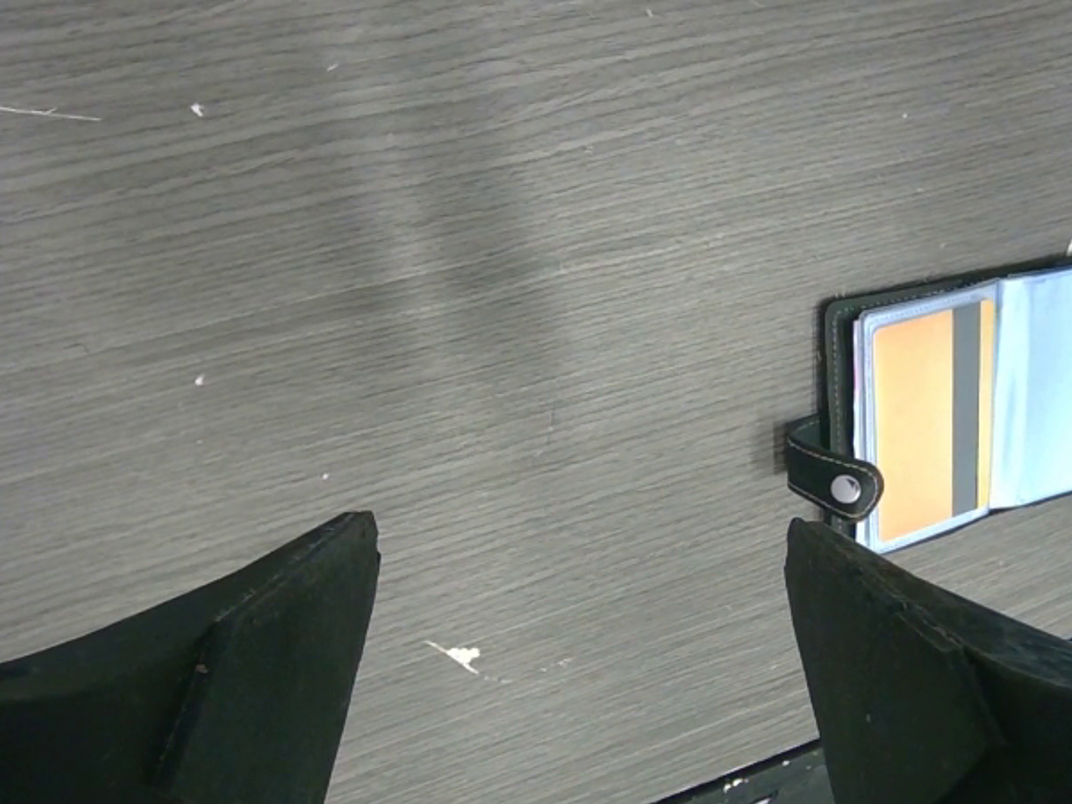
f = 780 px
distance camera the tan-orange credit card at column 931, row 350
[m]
0.281

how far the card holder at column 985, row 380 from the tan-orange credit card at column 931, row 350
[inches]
1.2

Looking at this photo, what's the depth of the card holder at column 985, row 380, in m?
0.293

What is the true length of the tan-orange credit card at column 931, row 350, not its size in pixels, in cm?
8.5

